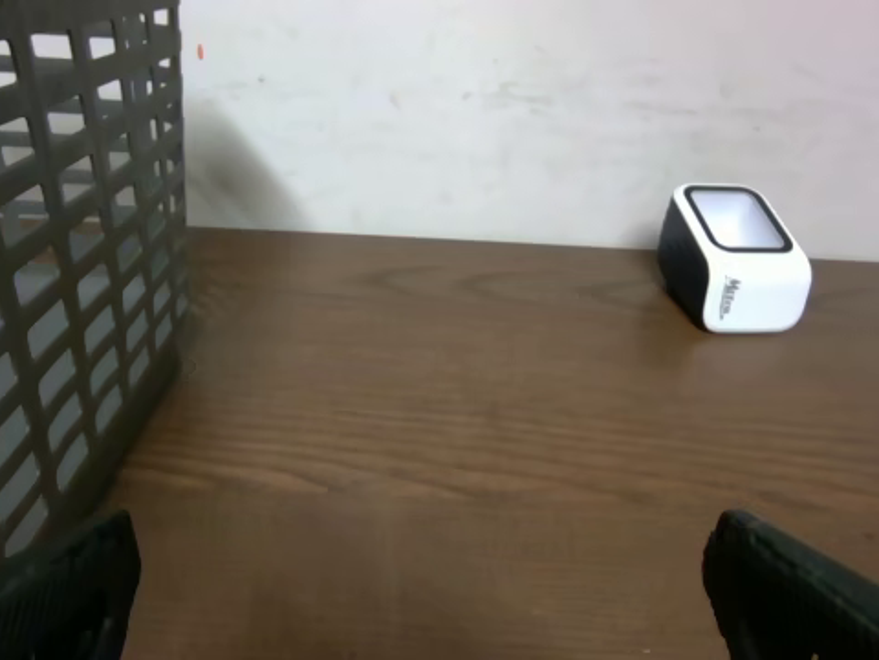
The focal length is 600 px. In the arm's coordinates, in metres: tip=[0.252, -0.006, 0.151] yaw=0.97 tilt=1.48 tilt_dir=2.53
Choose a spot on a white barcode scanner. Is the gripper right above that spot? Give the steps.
White barcode scanner: pixel (735, 266)
Where the gripper would land: below the image
Gap right in the image: about 0.250 m
Gap up in the image: about 0.352 m
Image right, in the arm's axes = (cos(yaw), sin(yaw)) = (cos(0.97), sin(0.97)) = (0.565, 0.825)
Image up, in the arm's axes = (-sin(yaw), cos(yaw)) = (-0.825, 0.565)
Move = gap right * image right + gap up * image up = 0.250 * (0.565, 0.825) + 0.352 * (-0.825, 0.565) = (-0.149, 0.405) m
Target = tip + move = (0.252, -0.006) + (-0.149, 0.405) = (0.103, 0.399) m
Length of the move = sqrt((-0.149)^2 + 0.405^2) = 0.432 m
Lined up (within 0.02 m)? 0.432 >= 0.02, so no
